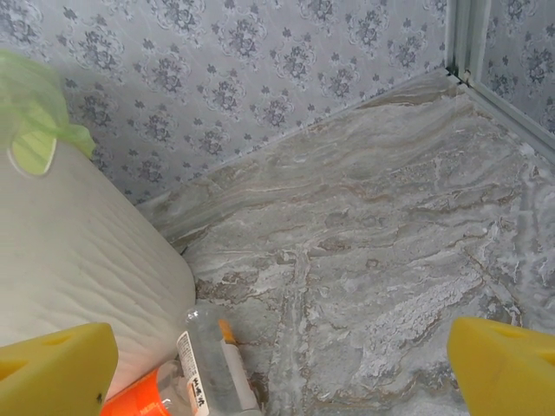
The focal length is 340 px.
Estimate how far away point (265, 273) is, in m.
0.419
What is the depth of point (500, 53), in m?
0.486
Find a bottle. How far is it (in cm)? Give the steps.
Position in the image: (218, 387)
Edges: (184, 376), (239, 356)
Size in the image = sqrt((239 - 184)^2 + (376 - 356)^2) = 59 px
True size: about 5.5 cm
Depth = focal length * true size / size in the image = 340 * 5.5 / 59 = 31.7 cm
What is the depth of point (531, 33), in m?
0.423
